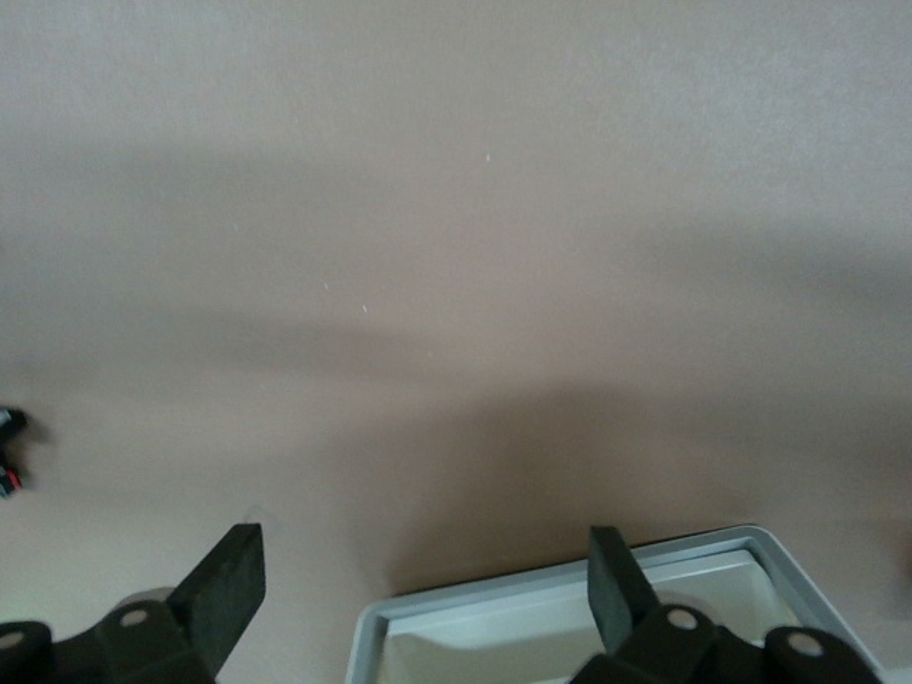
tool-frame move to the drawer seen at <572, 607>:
right: 8.5 centimetres, down: 13.0 centimetres, forward: 19.5 centimetres
